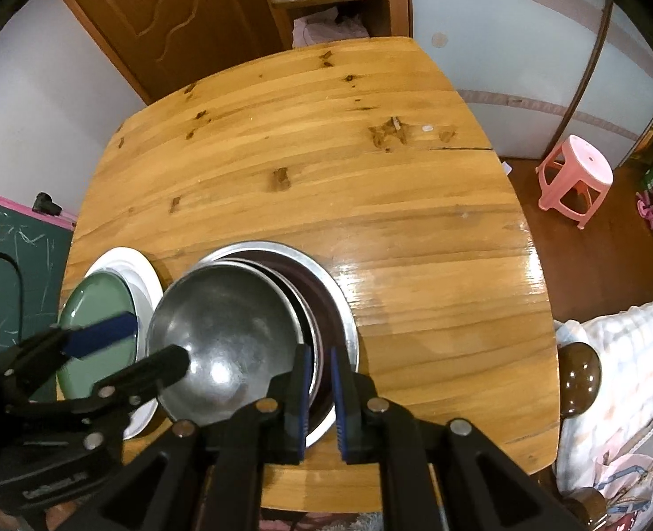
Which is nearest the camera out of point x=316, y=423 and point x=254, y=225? That's point x=316, y=423.
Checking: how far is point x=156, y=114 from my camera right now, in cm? Estimated at 39.7 centimetres.
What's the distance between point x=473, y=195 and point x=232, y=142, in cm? Around 28.3 centimetres.
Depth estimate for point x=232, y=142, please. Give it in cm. The camera is 30.4 centimetres from point x=232, y=142.
